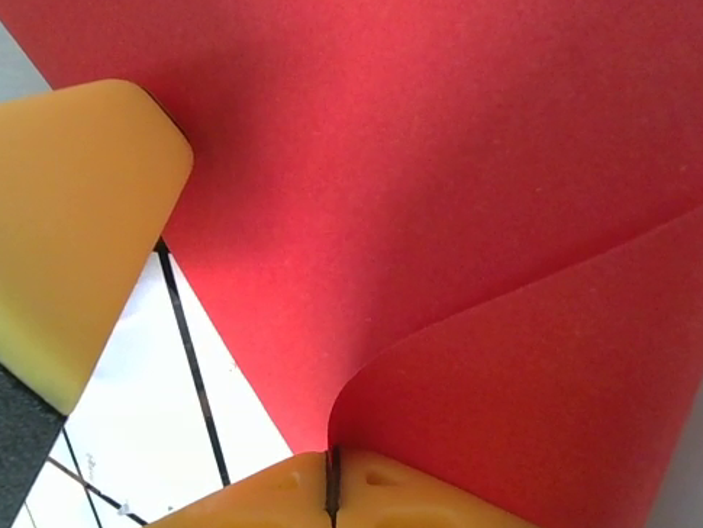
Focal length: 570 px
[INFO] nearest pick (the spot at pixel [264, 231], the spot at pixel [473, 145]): the spot at pixel [473, 145]
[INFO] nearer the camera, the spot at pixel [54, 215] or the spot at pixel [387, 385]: the spot at pixel [54, 215]
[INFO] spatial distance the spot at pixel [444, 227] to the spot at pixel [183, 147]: 38 millimeters
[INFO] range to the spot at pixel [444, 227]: 74 millimeters
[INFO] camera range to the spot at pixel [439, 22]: 65 millimeters
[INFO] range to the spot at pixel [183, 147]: 80 millimeters
